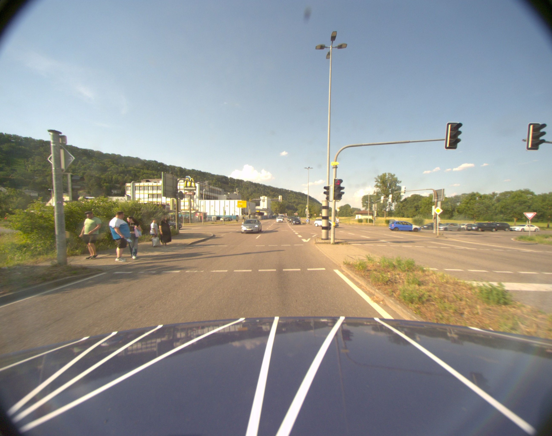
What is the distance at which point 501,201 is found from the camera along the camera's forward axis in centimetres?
5183

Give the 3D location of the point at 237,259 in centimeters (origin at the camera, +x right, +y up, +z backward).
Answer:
(-160, -160, -793)

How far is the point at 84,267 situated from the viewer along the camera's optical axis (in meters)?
6.56

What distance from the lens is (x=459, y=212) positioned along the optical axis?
51.2 meters

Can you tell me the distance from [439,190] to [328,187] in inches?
760

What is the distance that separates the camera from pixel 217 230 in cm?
2619

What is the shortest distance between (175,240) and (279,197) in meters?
32.0

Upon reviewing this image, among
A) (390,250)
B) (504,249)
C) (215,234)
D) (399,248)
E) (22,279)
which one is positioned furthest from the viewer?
(215,234)

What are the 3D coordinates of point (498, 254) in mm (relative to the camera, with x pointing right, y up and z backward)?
(11391, -1738, -9962)

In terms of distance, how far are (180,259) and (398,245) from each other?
12165mm

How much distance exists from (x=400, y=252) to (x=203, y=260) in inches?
359

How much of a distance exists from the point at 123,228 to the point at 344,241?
462 inches

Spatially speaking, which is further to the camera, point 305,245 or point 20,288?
point 305,245

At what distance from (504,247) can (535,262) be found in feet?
22.7

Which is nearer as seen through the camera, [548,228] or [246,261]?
[246,261]

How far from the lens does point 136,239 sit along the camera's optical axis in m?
7.60

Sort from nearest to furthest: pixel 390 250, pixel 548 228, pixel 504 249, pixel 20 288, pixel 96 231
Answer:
1. pixel 20 288
2. pixel 96 231
3. pixel 390 250
4. pixel 504 249
5. pixel 548 228

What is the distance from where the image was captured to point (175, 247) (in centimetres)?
1091

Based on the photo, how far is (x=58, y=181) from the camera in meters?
5.75

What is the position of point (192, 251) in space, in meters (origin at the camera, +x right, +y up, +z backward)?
(-4.42, -1.63, -10.13)

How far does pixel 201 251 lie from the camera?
10.1 meters

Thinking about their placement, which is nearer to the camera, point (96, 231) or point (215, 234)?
point (96, 231)

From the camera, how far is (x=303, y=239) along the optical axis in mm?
14027
